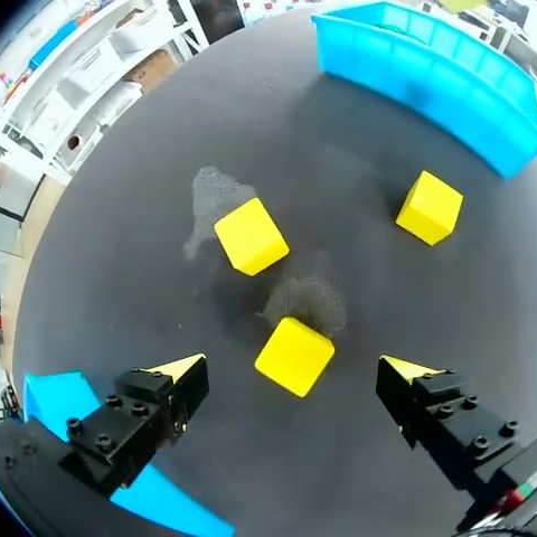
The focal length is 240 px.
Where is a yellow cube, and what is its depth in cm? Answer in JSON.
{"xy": [294, 356], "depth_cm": 10.8}
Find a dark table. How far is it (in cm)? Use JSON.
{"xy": [347, 144], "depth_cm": 16.0}
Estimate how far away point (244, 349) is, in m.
0.141
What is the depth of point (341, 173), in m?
0.155
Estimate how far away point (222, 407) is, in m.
0.136
